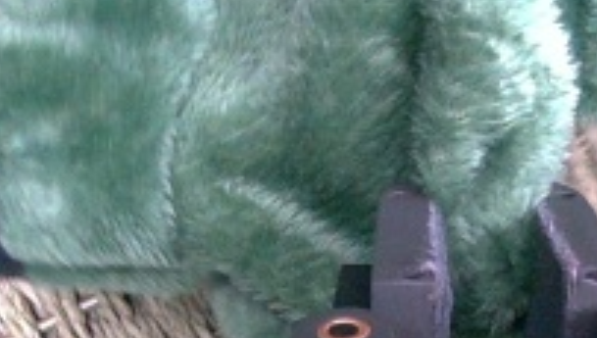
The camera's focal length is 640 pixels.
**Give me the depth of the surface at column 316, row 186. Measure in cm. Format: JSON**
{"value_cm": 11.0}

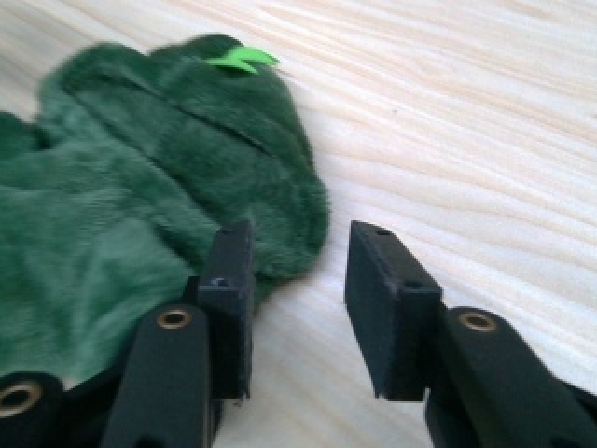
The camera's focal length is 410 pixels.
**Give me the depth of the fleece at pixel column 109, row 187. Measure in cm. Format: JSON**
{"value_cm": 13.2}

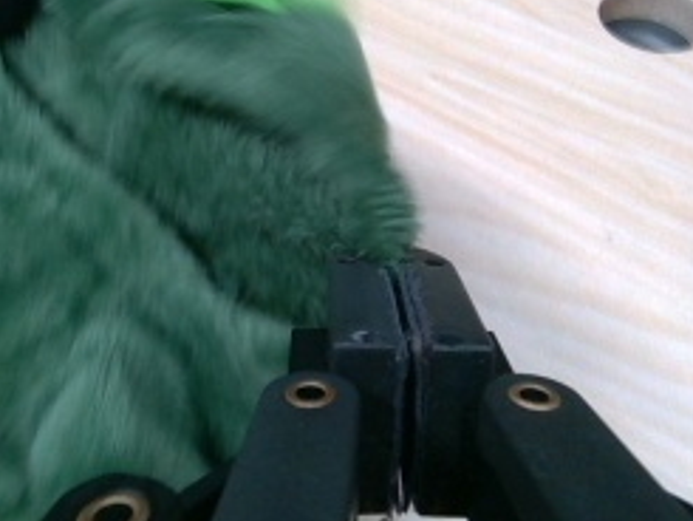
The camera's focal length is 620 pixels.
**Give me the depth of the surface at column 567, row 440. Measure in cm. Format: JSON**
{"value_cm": 6.3}

